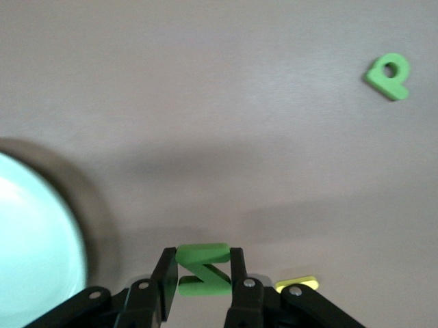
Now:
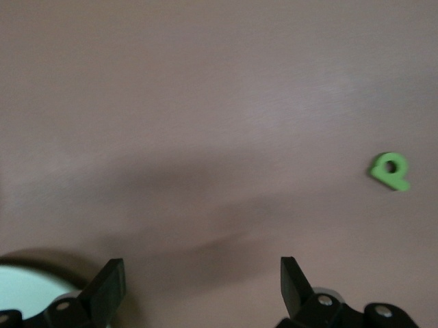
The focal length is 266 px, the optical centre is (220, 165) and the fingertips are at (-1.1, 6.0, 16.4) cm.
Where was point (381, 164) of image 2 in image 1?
[380, 66]
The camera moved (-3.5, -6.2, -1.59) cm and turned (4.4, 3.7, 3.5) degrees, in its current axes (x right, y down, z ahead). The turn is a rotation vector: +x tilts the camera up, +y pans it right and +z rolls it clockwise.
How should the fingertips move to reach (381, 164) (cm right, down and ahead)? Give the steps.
Match in image 1: (380, 66)
Lens distortion: small
With the camera's turn undone = (380, 66) rotated by (-4.4, -3.7, -3.5) degrees = (348, 83)
Parallax in y = 83 − 164 = -81 px
Pixels from centre = 83 − 165 = -82 px
Depth = (focal length × move down − pixels from centre × move ahead) / parallax = (266 × (-6.2) − (-82) × (-1.59)) / (-81) = (-1649.2 − 130.38) / (-81) = -1779.58 / (-81) = 22.0 cm
Right of the camera ≈ 13.5 cm
Down from the camera ≈ -0.1 cm
From the fingertips = (right, down, depth) − fingertips = (13.5, -0.1, 22.0) − (-1.1, 6.0, 16.4) = (14.6, -6.1, 5.6) cm
Between the fingers? no
